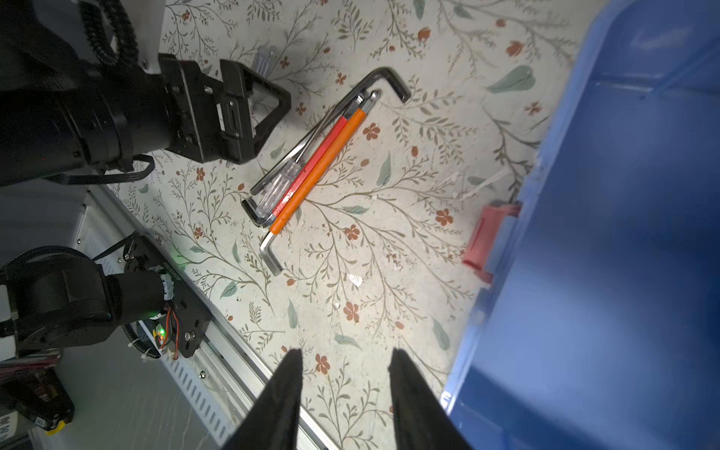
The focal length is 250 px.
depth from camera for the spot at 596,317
17 centimeters
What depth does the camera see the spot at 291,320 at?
28 centimeters
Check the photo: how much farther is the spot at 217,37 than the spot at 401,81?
11 centimeters
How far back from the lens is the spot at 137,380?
40 centimeters
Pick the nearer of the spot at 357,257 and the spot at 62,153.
The spot at 62,153
